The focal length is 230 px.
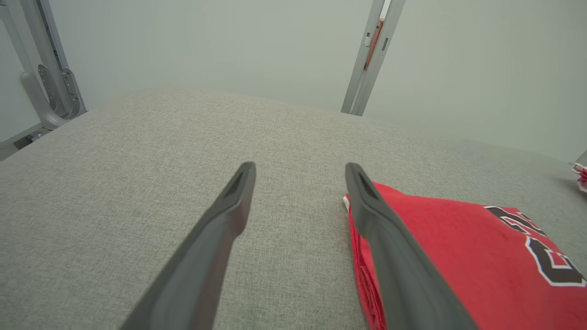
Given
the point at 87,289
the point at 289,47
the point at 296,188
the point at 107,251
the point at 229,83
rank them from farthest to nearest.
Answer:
the point at 229,83 > the point at 289,47 > the point at 296,188 > the point at 107,251 > the point at 87,289

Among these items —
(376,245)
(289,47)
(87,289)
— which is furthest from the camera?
(289,47)

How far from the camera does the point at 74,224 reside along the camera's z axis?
18.2 centimetres

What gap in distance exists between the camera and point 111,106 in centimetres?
36.2

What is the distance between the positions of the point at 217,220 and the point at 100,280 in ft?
0.526

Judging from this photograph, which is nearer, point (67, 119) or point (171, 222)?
point (171, 222)

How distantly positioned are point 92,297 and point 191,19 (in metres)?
0.746

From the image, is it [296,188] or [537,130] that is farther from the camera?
[537,130]

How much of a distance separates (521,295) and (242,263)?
0.699 feet

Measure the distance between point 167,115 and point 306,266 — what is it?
11.84 inches

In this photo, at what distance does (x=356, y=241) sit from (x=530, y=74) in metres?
0.910

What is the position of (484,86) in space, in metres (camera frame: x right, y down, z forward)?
(0.619, -0.232, 0.701)

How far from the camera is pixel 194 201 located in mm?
219

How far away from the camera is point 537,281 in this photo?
6.24 inches

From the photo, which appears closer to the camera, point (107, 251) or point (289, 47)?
point (107, 251)

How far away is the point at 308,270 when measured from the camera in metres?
0.186

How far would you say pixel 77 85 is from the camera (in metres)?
0.793

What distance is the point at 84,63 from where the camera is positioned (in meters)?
0.745

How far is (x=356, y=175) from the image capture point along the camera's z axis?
9.7 cm

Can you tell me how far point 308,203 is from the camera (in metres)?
0.238

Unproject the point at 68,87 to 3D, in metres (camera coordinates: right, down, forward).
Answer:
(-0.828, -0.260, 0.781)

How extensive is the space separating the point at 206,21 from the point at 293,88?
1.089 ft

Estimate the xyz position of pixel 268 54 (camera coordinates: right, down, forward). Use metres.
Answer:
(-0.079, -0.328, 0.706)
